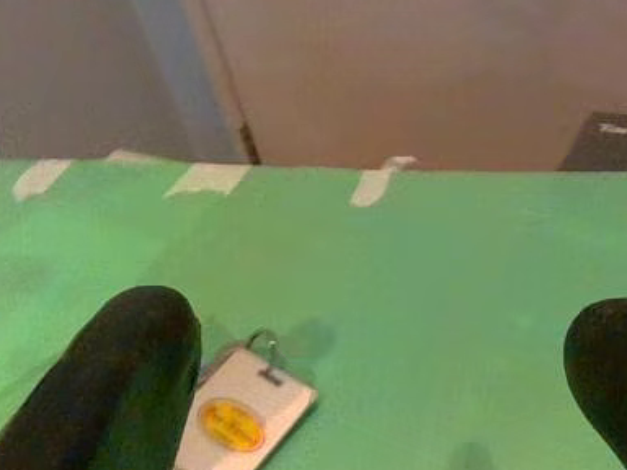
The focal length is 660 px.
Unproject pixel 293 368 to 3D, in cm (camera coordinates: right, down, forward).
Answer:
(-0.9, 6.2, 30.1)

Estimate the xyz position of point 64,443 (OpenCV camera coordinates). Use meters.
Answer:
(-0.024, 0.020, 0.063)

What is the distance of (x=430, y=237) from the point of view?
352 millimetres

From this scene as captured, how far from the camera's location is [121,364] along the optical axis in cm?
7.7

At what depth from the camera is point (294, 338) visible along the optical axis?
0.31 metres

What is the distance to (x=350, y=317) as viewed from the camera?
31.7 centimetres

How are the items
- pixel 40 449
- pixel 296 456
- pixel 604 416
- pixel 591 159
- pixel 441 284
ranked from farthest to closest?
pixel 591 159 → pixel 441 284 → pixel 296 456 → pixel 604 416 → pixel 40 449

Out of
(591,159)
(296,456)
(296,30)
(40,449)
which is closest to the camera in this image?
(40,449)

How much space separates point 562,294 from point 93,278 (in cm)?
26.2

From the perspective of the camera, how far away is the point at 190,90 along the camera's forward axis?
992mm

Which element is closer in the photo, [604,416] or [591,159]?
[604,416]

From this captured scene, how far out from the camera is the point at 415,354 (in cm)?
29.0

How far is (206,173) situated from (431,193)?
16.4 centimetres

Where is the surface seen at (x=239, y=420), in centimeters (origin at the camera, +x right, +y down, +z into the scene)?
(-3.2, 8.0, 28.1)

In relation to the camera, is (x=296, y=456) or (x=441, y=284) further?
(x=441, y=284)

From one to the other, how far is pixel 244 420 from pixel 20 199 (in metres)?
0.29

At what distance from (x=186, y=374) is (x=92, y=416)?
30 mm

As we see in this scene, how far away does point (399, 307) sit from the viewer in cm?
31.5

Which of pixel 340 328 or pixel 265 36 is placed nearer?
pixel 340 328

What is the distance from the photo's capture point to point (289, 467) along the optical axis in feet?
0.86

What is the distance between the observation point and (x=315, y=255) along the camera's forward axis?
0.36m

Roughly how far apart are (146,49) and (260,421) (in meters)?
0.81

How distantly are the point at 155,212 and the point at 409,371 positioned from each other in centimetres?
22.2
